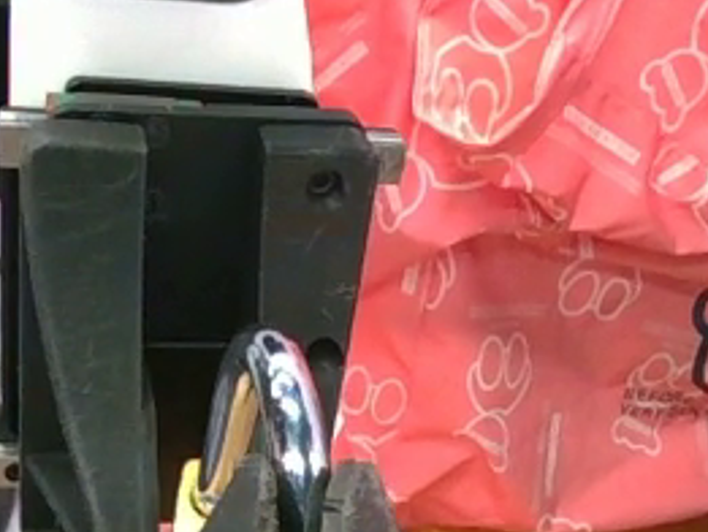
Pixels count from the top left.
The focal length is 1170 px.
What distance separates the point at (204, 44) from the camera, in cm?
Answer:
That's 22.7 cm.
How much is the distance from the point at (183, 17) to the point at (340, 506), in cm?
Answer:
The distance is about 13.0 cm.
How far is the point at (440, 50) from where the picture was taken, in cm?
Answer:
The depth is 43.7 cm.
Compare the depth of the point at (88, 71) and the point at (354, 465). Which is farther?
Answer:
That would be the point at (88, 71).
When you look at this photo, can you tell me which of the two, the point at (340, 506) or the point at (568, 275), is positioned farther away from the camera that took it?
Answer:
It's the point at (568, 275).
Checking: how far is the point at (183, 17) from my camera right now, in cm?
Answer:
22.6 cm.
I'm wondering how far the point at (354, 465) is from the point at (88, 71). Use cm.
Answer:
It's about 11.4 cm.
